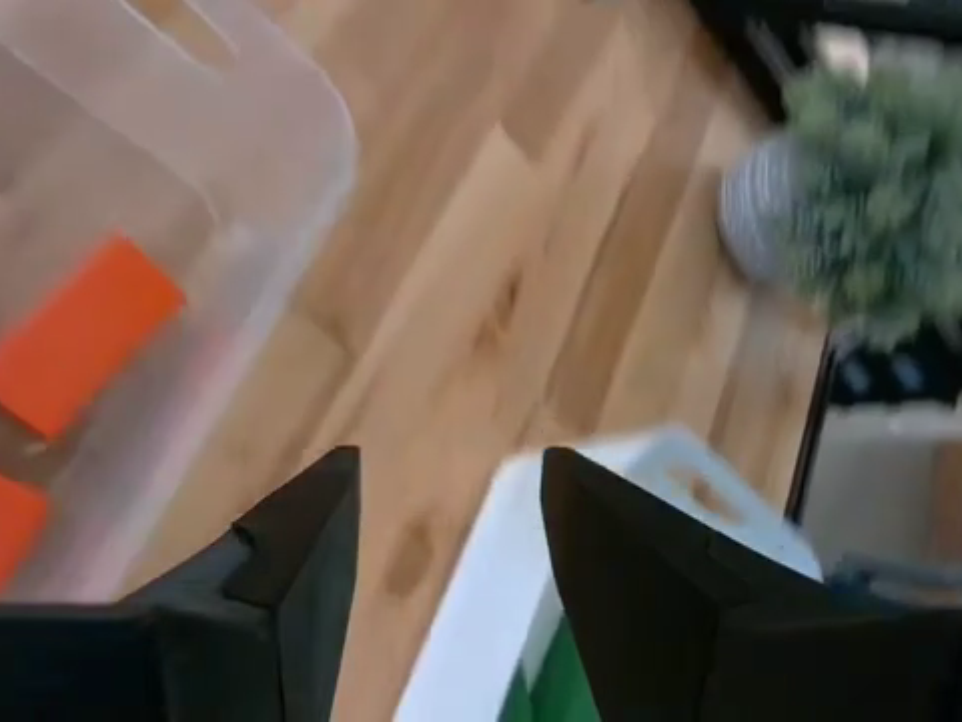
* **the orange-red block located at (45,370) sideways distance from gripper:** 0.106 m to the left
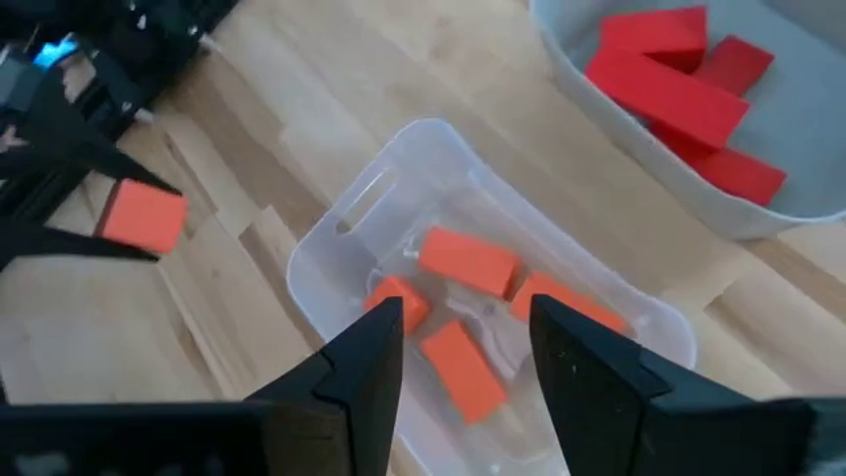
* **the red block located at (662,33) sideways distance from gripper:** 0.136 m to the right
